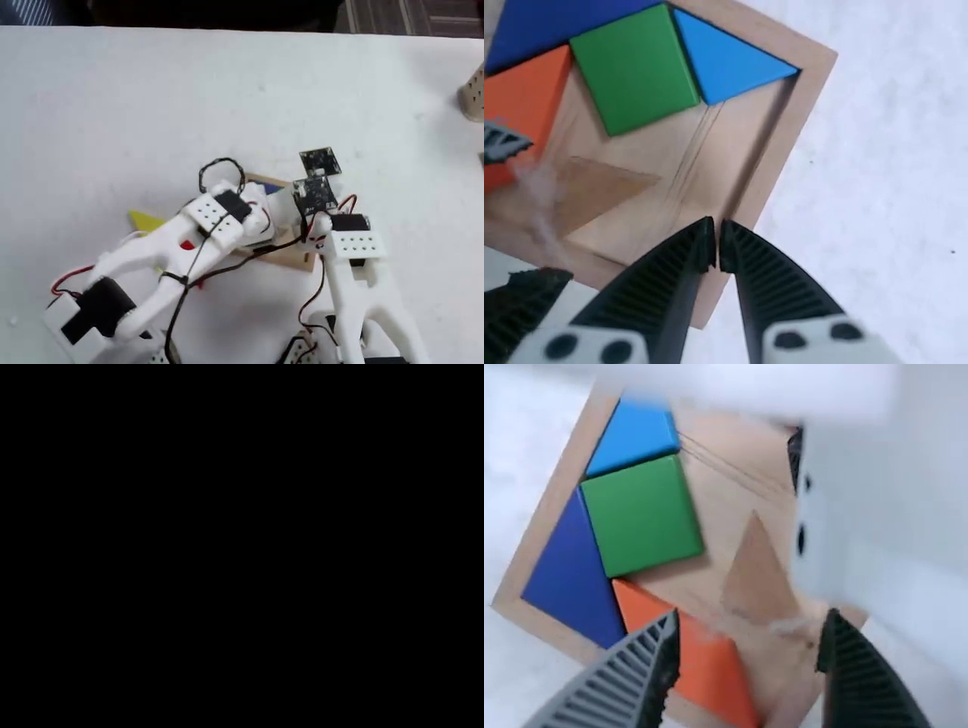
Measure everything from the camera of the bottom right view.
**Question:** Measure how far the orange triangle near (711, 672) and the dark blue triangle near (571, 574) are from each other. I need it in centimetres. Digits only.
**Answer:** 6.6

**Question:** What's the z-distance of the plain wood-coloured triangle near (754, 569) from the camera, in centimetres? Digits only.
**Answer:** 15.4

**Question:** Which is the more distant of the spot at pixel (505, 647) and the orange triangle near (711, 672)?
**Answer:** spot at pixel (505, 647)

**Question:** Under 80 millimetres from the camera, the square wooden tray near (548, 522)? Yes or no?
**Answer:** No.

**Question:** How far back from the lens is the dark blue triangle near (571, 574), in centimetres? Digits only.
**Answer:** 16.4

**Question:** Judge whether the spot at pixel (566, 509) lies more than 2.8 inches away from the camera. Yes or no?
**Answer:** Yes.

